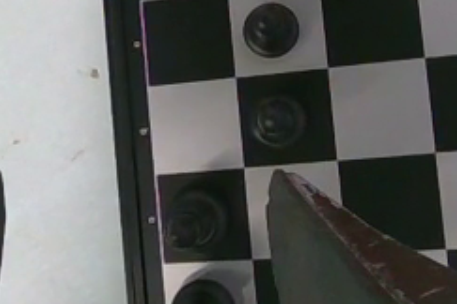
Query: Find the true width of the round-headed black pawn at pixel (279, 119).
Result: 2.0 centimeters
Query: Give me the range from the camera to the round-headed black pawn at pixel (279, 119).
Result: 27.7 centimeters
